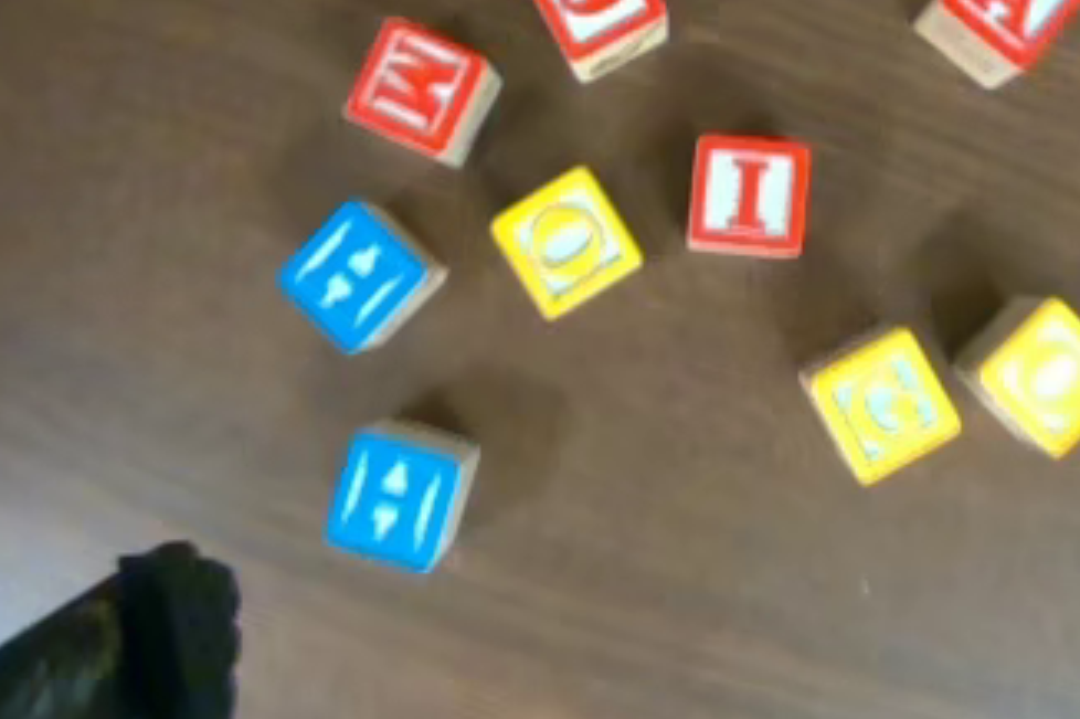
the blue-faced cube seen at [359, 276] grasp width ... 3.3 centimeters.
the blue-faced cube seen at [359, 276] distance from viewpoint ... 28.7 centimeters.
